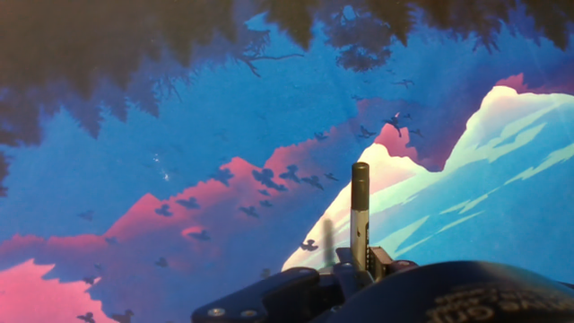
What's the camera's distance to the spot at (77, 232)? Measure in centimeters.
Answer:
about 30.8 centimeters
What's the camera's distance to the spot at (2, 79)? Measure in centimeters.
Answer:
about 31.4 centimeters
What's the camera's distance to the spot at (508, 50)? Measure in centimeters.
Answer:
about 41.8 centimeters
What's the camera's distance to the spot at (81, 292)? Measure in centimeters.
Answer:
about 30.3 centimeters
